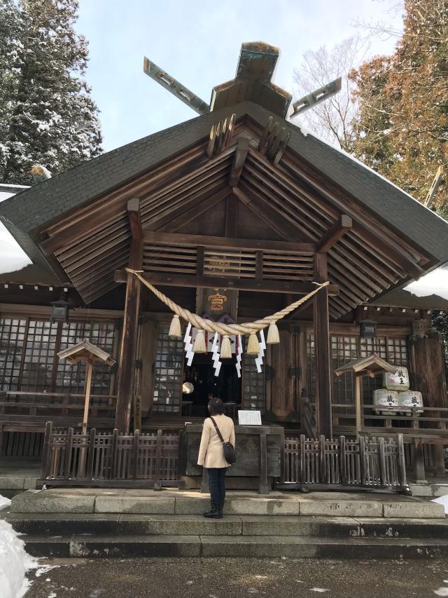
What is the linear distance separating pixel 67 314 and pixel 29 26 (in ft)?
64.9

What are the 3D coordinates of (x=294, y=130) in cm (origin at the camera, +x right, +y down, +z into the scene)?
(113, -270, 720)

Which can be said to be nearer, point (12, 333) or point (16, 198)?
point (16, 198)

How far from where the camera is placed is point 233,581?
14.1 ft

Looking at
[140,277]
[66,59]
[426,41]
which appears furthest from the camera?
[66,59]

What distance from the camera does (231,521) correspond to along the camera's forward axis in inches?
213

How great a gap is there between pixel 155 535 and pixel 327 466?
2.82 meters

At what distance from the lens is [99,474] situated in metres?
6.99

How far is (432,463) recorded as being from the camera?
10.7m

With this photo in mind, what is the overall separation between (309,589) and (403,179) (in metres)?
18.1

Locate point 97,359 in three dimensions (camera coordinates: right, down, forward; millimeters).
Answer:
(-2169, 1046, 7715)

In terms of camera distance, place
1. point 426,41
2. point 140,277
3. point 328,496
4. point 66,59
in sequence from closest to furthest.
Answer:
point 328,496
point 140,277
point 426,41
point 66,59

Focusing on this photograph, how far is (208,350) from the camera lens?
28.4 feet

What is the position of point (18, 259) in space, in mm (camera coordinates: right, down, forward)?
(-4594, -892, 10047)

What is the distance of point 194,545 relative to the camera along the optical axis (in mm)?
5016

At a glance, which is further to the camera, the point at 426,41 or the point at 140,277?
the point at 426,41

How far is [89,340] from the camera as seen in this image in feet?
33.9

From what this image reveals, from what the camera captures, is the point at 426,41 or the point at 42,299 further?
the point at 426,41

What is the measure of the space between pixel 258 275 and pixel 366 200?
2.28 meters

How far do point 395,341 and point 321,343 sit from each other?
177 inches

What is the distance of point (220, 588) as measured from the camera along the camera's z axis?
13.6 feet

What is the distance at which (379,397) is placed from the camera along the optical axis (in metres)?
10.6

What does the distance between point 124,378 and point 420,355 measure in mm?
7596
